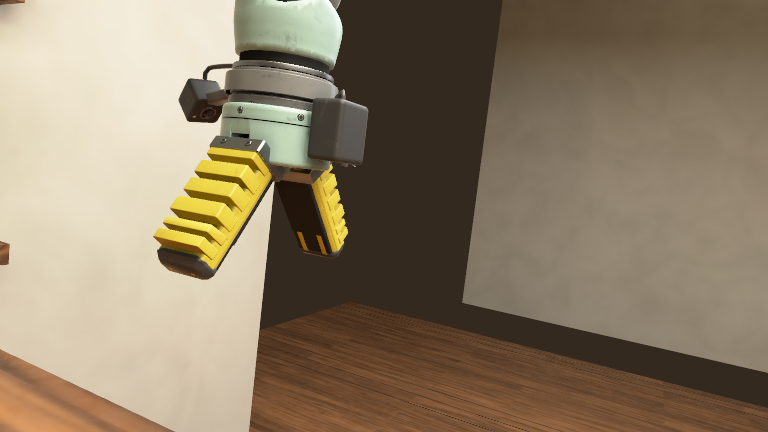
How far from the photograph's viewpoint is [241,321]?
2.122m

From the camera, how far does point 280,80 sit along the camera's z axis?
296mm

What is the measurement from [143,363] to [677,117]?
4683 millimetres

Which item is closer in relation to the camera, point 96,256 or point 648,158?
point 96,256

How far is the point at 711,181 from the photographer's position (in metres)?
4.524

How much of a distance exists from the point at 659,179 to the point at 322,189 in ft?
16.546

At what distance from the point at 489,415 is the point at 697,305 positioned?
2.760 m

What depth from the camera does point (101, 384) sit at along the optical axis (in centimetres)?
159.6

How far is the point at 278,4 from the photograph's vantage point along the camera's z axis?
29.3 centimetres

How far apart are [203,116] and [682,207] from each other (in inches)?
200.01

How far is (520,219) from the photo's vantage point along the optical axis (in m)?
5.286

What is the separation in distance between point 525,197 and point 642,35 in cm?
180.2

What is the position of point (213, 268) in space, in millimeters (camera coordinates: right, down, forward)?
(-90, 28, 275)

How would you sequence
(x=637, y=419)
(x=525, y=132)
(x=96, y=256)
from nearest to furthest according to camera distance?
1. (x=96, y=256)
2. (x=637, y=419)
3. (x=525, y=132)

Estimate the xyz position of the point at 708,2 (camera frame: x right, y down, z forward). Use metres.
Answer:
(2.810, -1.849, 4.513)

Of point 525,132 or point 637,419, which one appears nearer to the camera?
point 637,419

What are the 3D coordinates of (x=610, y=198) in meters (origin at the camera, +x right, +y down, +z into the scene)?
(2.128, -0.164, 4.897)

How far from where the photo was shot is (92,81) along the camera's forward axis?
4.716ft

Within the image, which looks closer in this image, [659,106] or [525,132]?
[659,106]

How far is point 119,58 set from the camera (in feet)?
4.912

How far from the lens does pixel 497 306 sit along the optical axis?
5.409 meters

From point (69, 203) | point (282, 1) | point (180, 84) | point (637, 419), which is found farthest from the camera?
point (637, 419)

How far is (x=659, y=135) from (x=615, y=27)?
1.091m
